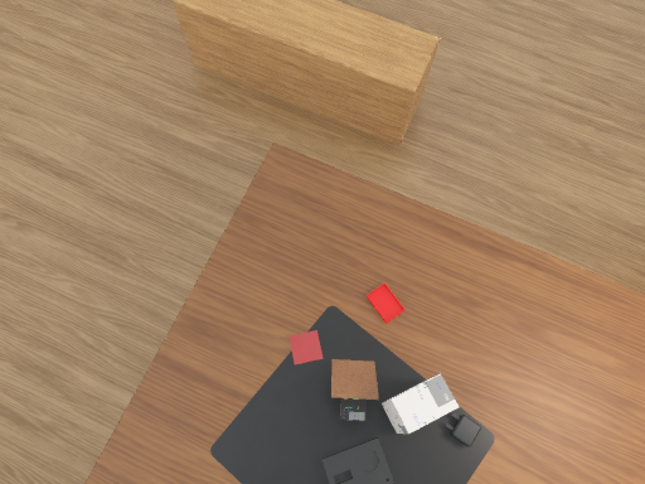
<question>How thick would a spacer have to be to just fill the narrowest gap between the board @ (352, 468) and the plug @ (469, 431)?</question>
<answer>4.8 in</answer>
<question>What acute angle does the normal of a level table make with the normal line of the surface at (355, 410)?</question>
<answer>0°</answer>
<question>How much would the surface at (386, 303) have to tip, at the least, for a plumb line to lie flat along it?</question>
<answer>90°</answer>
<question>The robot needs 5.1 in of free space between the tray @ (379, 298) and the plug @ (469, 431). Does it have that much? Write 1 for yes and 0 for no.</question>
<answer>1</answer>
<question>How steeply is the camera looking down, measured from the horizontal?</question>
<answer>70°</answer>
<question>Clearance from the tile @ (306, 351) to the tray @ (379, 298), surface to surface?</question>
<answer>4.7 in</answer>
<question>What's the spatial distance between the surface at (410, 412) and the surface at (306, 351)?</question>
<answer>9.8 in</answer>
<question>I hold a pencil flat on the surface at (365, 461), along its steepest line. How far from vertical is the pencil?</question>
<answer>89°</answer>
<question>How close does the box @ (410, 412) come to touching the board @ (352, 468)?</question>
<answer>1.4 in</answer>
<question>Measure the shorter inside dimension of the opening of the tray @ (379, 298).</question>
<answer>1.6 in</answer>
